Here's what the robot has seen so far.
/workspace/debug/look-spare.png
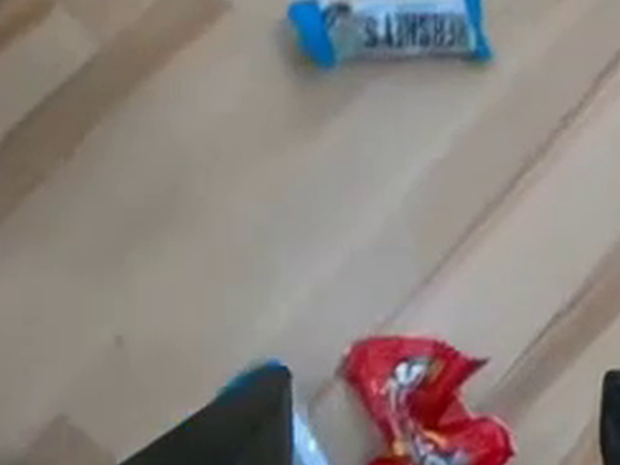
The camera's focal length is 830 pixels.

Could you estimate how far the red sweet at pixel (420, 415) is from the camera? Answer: 33.2 cm.
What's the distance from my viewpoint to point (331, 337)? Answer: 34.8 cm.
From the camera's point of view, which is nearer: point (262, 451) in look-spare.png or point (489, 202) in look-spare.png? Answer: Point (262, 451) in look-spare.png.
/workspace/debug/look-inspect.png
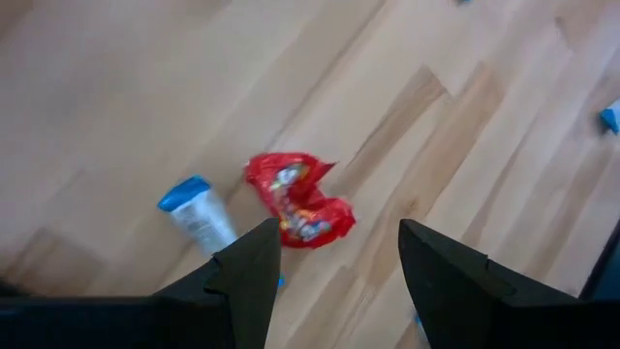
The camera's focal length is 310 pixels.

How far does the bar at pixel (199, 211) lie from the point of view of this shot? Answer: 18.3 cm.
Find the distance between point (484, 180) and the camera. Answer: 28.3 cm.
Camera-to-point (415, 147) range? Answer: 25.3 cm.
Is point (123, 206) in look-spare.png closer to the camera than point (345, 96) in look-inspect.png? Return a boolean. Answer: False
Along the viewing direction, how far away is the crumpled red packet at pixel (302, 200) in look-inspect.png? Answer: 20.3 cm.
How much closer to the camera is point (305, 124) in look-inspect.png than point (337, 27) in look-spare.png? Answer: 12.7 cm.
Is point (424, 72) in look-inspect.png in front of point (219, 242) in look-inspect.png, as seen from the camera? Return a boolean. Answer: False
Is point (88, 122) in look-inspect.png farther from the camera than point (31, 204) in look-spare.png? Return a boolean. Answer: False
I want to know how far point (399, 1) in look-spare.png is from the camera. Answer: 35.3 cm.
